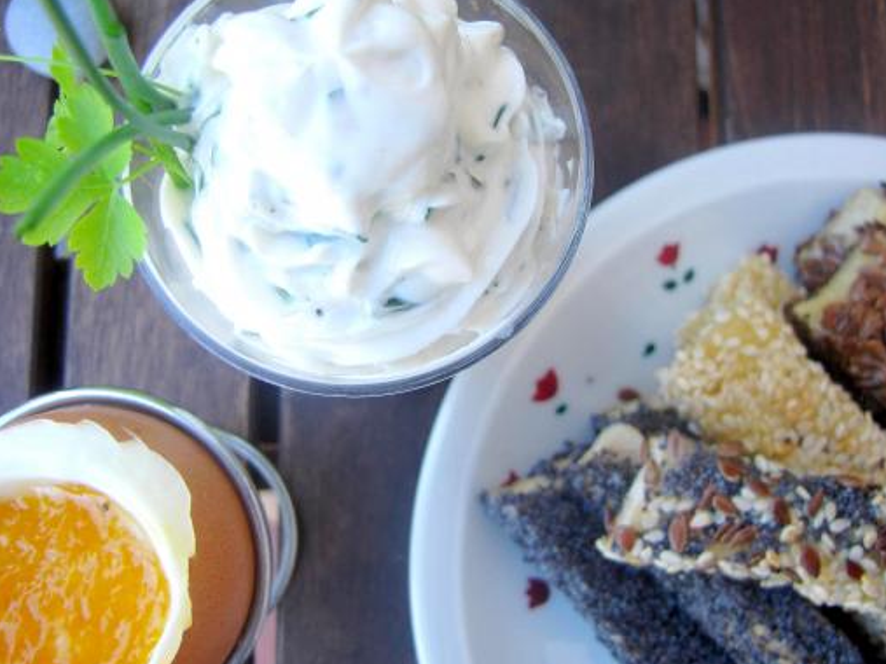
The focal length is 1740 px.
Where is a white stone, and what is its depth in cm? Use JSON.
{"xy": [41, 30], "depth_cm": 38.2}
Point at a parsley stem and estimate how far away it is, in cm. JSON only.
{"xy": [74, 175], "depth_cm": 25.2}
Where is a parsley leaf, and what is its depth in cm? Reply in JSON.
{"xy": [88, 198], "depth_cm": 30.5}
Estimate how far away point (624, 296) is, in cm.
38.9
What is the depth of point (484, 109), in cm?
30.0
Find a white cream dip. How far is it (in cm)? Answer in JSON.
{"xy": [364, 173], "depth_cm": 28.0}
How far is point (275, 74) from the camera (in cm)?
28.2
